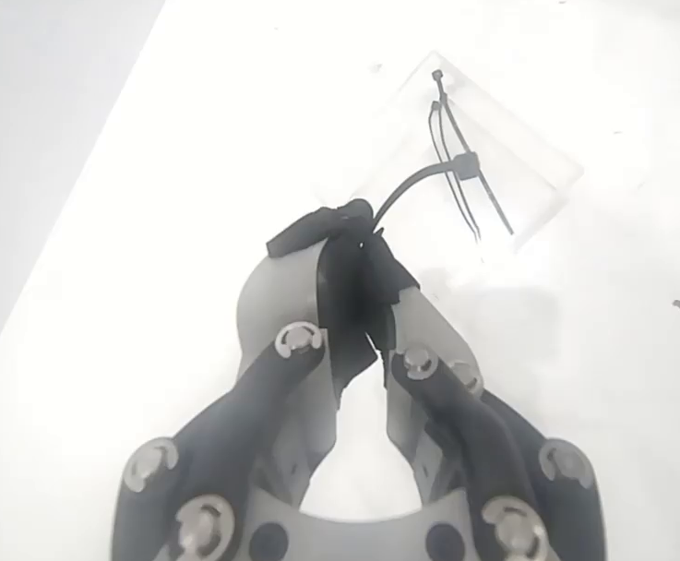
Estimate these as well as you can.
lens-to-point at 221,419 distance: 0.08 m
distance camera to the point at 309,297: 0.11 m
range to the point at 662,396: 0.19 m
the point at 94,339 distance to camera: 0.33 m
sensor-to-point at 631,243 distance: 0.19 m
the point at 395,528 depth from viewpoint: 0.06 m
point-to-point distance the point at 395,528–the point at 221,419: 0.04 m
